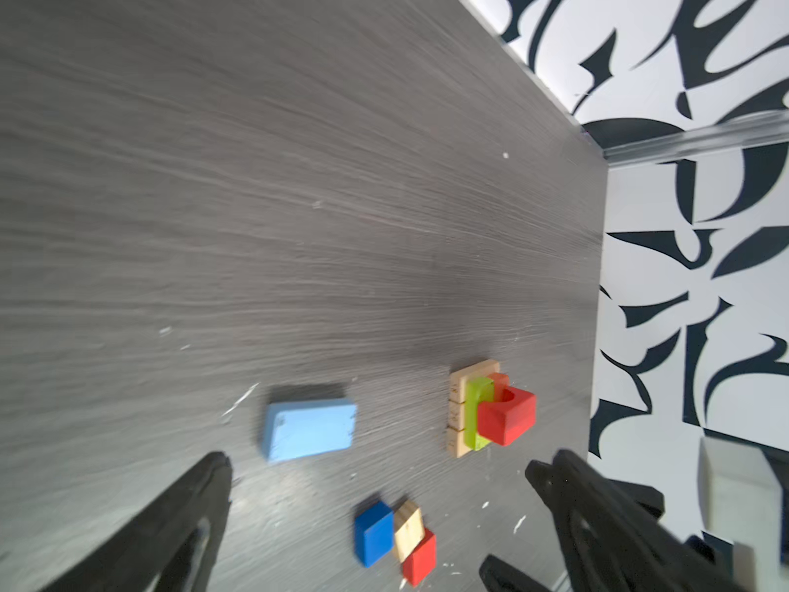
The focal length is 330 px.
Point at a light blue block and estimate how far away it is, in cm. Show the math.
Position in the image: (310, 428)
Endpoints: (264, 433), (354, 426)
Apparent size = √((354 - 264)² + (433 - 426)²) = 90 px
Physical size ≈ 6.1 cm
Depth = focal length × physical size / apparent size = 330 × 6.1 / 90 = 22.4 cm
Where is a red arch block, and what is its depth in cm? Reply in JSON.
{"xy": [504, 418], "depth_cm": 29.6}
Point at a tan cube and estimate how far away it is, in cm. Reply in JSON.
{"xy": [409, 523], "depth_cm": 27.9}
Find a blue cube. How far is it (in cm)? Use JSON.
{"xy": [376, 523], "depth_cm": 25.2}
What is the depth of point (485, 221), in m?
0.366
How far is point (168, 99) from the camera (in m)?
0.166
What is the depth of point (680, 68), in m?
0.454
